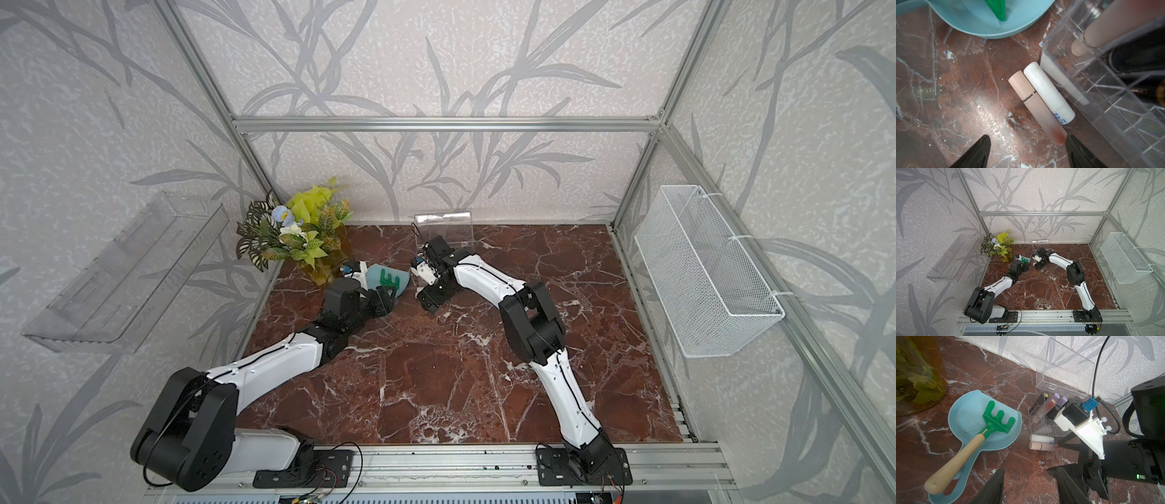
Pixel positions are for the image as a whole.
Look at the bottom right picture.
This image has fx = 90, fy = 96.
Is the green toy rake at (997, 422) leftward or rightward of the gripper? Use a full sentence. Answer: To line up with the green toy rake at (997, 422), the gripper must shift left.
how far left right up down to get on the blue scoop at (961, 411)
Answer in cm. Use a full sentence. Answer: To line the gripper up with the blue scoop at (961, 411), it should move 15.1 centimeters left and 0.9 centimeters up.
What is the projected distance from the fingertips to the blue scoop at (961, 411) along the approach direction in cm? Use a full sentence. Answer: The blue scoop at (961, 411) lies ahead of the gripper tips, along the gripper axis, by 13.1 centimeters.
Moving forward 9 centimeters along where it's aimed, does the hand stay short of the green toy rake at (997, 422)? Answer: Yes
